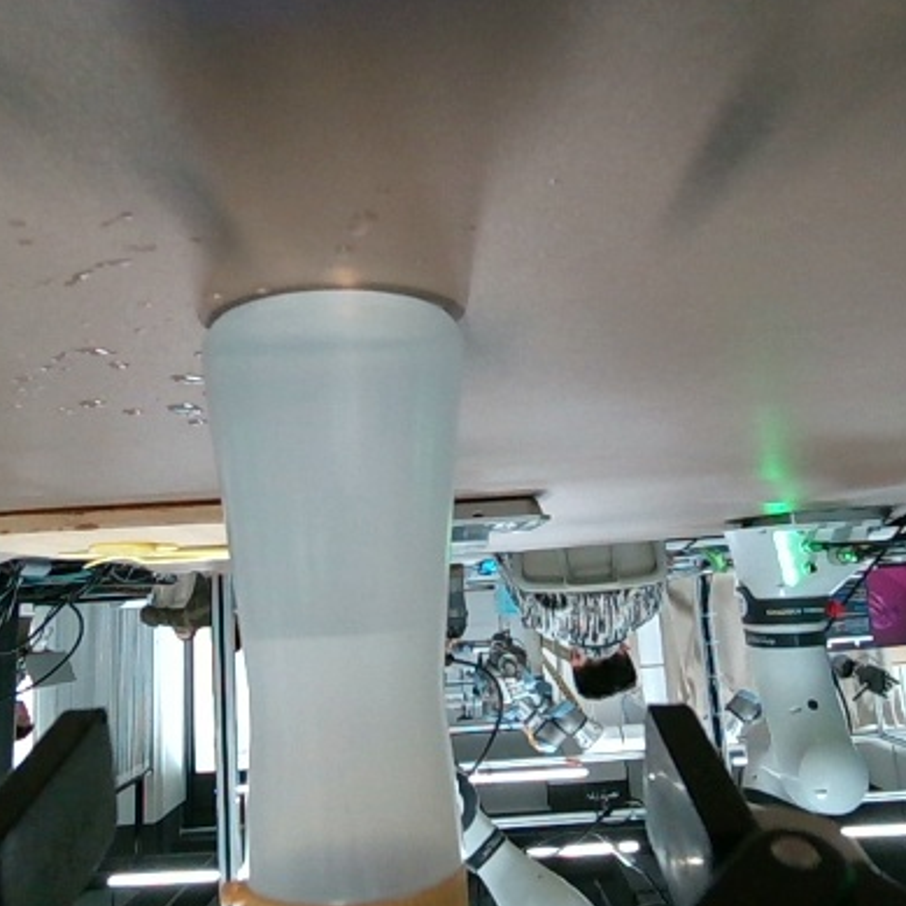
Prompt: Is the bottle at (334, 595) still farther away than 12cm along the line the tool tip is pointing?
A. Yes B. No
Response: B

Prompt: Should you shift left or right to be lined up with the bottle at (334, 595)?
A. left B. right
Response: A

